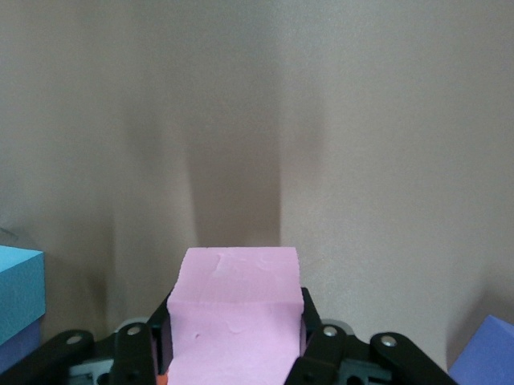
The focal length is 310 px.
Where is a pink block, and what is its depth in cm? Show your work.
Pixel: (236, 300)
Endpoints: (170, 316), (300, 316)
Apparent size = 300 - 170 = 130 px
Actual size ~ 5.6 cm
Distance from the camera = focal length * actual size / apparent size = 310 * 5.6 / 130 = 13.4 cm
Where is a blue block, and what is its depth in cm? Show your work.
Pixel: (22, 268)
Endpoints: (22, 249), (22, 329)
Apparent size = 329 - 249 = 80 px
Actual size ~ 6.5 cm
Distance from the camera = focal length * actual size / apparent size = 310 * 6.5 / 80 = 25.2 cm
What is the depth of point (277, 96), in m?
0.23
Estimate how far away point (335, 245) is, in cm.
24.3
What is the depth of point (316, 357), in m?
0.10
